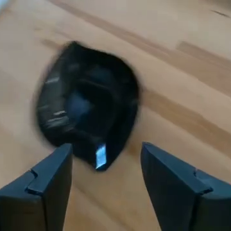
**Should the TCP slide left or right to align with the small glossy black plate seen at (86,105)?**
Left.

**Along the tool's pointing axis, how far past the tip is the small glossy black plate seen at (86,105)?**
0.07m.

